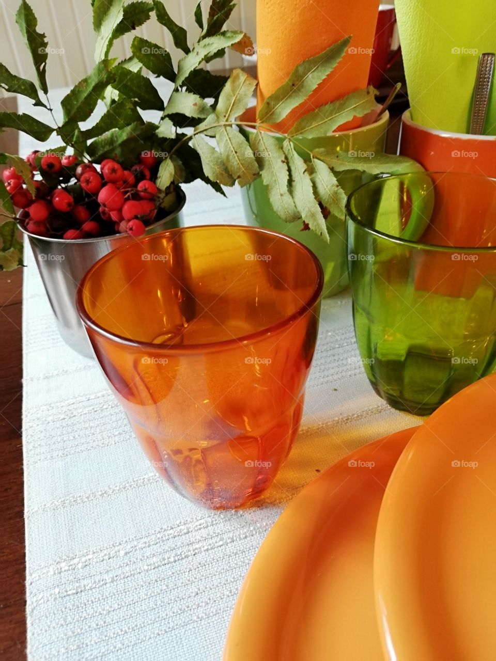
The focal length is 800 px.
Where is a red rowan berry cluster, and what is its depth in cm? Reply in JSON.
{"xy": [84, 196], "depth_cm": 36.4}
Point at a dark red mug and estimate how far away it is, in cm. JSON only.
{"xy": [383, 45], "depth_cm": 49.6}
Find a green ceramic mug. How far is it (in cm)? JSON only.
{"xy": [349, 184], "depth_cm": 36.8}
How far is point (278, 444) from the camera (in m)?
0.293
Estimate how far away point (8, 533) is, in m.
0.295
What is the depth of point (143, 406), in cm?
27.5
